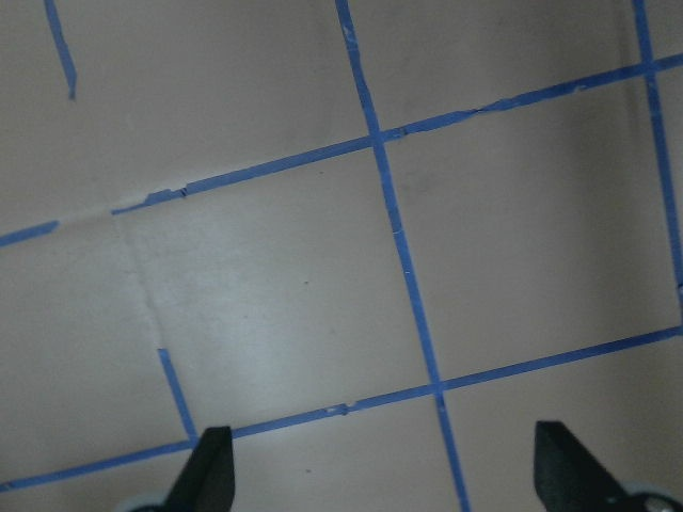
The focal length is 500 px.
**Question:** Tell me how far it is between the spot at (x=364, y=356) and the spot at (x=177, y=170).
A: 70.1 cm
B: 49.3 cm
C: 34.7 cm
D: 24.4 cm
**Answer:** D: 24.4 cm

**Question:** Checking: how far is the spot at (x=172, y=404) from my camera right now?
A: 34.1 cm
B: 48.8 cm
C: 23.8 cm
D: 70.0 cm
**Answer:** B: 48.8 cm

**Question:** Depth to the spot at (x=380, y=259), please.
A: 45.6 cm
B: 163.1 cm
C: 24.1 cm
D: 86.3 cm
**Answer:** A: 45.6 cm

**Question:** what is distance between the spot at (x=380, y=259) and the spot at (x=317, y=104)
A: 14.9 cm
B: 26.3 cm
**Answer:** A: 14.9 cm

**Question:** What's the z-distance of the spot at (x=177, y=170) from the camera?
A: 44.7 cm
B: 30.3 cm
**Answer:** A: 44.7 cm

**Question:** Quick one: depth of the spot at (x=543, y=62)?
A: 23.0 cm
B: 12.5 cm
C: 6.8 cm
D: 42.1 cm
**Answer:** D: 42.1 cm

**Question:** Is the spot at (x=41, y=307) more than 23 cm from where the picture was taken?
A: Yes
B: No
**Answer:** A: Yes

